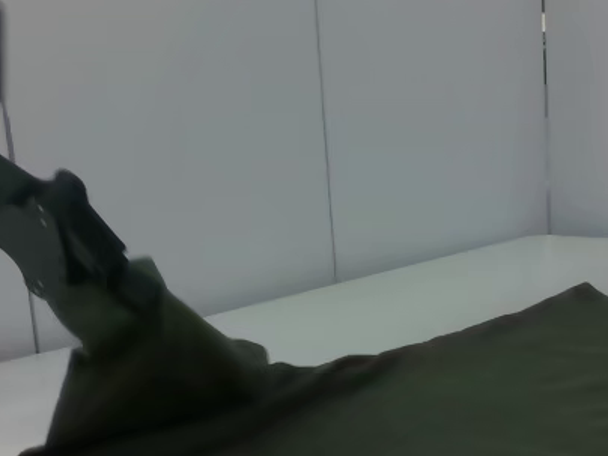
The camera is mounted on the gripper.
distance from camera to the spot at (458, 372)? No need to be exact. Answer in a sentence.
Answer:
The depth is 0.68 metres.
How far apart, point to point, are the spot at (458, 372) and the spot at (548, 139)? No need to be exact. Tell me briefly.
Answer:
Estimated: 0.71 metres.
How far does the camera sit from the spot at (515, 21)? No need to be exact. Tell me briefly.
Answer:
Around 1.27 metres.
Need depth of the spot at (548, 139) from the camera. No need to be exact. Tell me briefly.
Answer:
Roughly 1.31 metres.
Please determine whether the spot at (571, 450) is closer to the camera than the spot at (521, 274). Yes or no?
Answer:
Yes.
